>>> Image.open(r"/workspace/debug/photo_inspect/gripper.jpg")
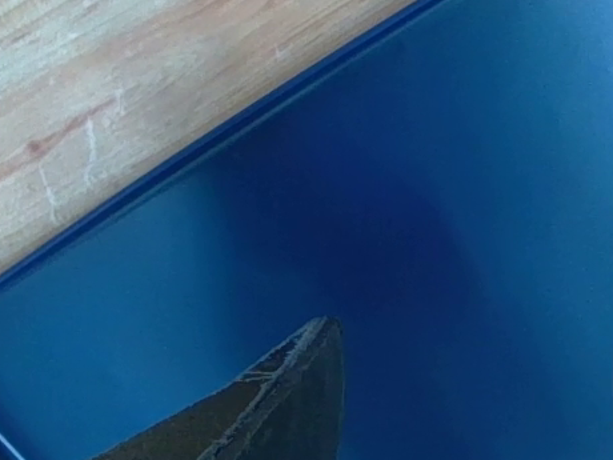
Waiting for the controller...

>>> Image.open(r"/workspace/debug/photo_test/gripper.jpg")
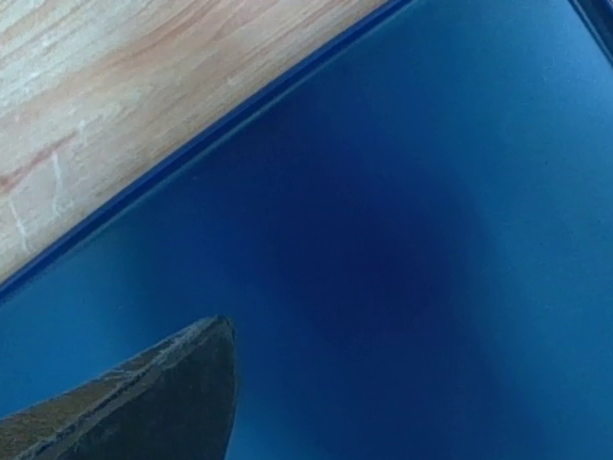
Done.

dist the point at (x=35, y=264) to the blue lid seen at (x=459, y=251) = 0.10 meters
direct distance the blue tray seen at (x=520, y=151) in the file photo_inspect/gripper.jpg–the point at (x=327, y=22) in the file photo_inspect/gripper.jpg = 0.05 meters
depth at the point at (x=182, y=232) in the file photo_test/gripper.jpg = 0.21 meters
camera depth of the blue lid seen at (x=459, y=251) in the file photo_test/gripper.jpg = 0.21 meters
